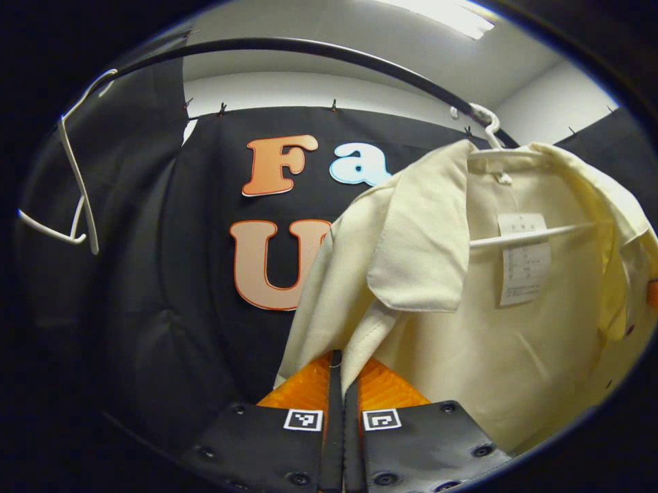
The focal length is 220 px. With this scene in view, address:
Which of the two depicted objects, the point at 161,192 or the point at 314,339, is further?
the point at 161,192

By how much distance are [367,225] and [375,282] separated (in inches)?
1.99

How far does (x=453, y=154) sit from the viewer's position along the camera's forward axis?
0.140 meters

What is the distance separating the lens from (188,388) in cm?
45.4

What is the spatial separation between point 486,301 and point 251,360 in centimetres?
67.4

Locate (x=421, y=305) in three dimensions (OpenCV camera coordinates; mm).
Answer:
(50, 36, 107)

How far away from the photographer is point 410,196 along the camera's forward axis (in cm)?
12.8

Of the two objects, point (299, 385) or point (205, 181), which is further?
point (205, 181)

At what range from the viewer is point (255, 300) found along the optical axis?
0.614 metres

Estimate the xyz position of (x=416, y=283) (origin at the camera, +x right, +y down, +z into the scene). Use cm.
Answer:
(4.7, 2.3, 11.1)

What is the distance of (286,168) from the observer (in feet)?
2.353

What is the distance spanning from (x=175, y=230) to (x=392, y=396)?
81.6 cm

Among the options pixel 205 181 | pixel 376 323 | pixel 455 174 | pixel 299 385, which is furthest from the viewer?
pixel 205 181

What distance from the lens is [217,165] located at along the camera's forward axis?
0.721m

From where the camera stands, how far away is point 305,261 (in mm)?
628

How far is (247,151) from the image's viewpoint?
73.0 cm

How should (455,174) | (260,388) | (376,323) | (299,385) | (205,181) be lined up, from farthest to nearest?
(205,181)
(260,388)
(455,174)
(376,323)
(299,385)

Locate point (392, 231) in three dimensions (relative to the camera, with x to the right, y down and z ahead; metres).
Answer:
(0.035, -0.009, 0.118)

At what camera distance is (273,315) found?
60.5 cm

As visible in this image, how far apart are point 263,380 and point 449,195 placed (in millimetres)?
741

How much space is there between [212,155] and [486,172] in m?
0.918

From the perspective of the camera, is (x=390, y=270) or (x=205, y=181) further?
(x=205, y=181)

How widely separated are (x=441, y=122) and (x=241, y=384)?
2213 mm
